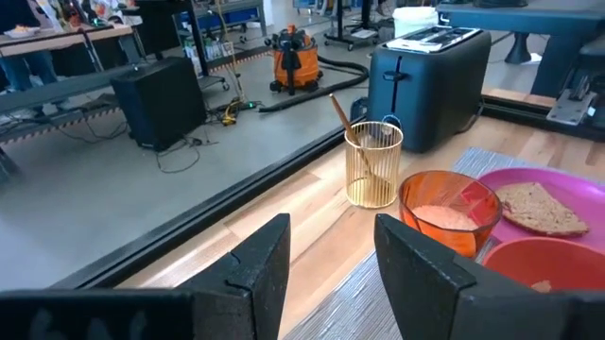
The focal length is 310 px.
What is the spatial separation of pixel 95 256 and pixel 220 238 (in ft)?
5.237

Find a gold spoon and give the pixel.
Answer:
[338, 109]

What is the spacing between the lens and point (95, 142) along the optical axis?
2746 mm

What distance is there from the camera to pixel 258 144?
2.484 metres

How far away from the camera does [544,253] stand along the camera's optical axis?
0.936 feet

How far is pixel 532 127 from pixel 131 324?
754mm

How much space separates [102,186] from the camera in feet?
7.039

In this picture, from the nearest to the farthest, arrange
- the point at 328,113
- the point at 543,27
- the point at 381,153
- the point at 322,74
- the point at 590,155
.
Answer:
1. the point at 381,153
2. the point at 590,155
3. the point at 543,27
4. the point at 328,113
5. the point at 322,74

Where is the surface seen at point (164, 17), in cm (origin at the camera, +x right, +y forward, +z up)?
(-153.4, 329.9, 169.0)

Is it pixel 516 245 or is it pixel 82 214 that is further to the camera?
pixel 82 214

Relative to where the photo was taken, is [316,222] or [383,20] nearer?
[316,222]

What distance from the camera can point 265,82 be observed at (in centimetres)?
377.2

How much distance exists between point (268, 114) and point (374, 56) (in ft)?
8.283

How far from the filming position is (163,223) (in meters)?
1.787

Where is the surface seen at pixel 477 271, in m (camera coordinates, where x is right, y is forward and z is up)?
(0.037, 0.065, -0.021)

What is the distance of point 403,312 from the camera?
83 mm

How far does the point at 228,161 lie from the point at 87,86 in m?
1.245

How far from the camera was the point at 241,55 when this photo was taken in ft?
14.948
